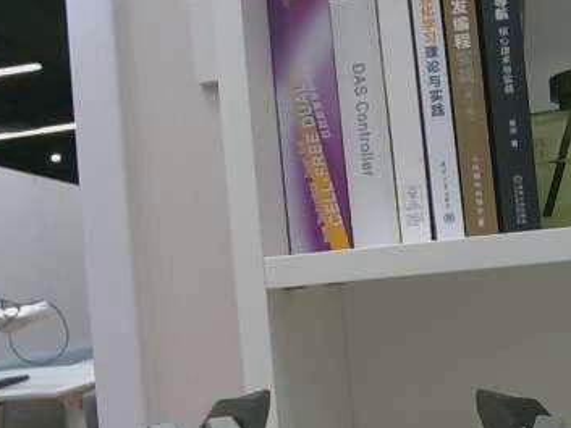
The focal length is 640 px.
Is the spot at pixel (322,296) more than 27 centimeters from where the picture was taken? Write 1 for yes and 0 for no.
1
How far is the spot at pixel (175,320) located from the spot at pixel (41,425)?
396.9 centimeters
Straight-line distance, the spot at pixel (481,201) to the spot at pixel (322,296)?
16.8 centimeters
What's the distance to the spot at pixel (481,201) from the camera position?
38.3 centimeters
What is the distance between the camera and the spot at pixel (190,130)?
65.2 centimeters
